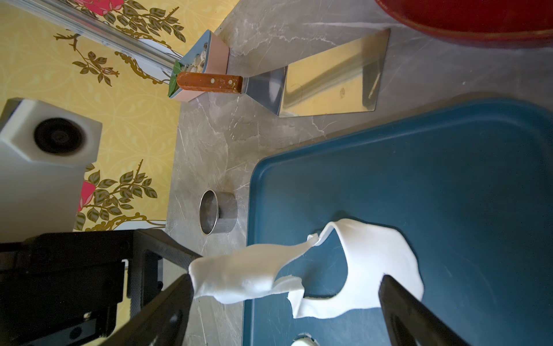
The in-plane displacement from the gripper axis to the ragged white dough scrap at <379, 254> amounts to 2.9 inches to the right and 1.2 inches down.
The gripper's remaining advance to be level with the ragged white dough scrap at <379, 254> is 1.8 inches.
